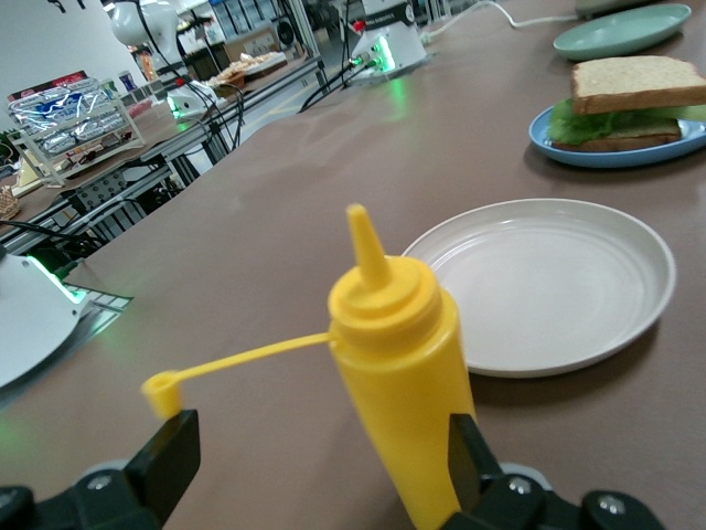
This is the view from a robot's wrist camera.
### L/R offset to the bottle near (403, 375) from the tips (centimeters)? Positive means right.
+2.6

